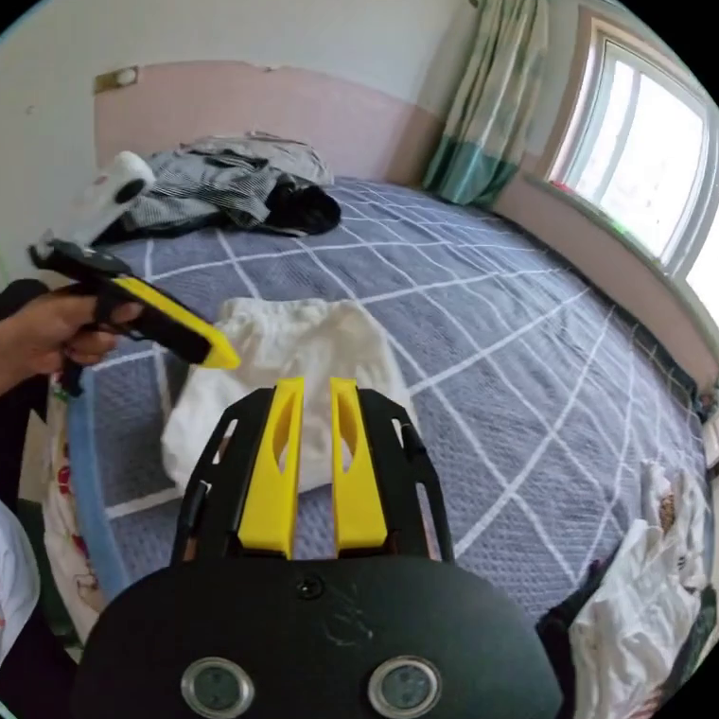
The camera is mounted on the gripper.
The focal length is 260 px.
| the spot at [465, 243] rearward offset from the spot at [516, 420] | 0.50 m. |
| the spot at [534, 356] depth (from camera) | 0.49 m. |
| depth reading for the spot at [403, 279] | 0.53 m. |
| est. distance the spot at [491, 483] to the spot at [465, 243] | 0.82 m. |
